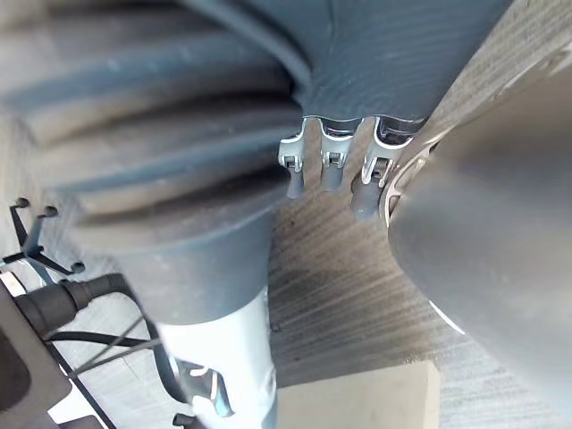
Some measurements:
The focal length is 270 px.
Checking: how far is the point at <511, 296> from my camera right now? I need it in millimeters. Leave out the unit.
99

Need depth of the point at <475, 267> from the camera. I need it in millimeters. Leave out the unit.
120

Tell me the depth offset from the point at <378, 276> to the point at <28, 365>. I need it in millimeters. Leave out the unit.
-324

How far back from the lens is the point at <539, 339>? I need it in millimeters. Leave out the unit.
64

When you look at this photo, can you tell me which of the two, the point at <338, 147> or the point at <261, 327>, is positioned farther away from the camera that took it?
point at <338, 147>

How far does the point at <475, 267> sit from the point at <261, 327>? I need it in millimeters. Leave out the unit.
108

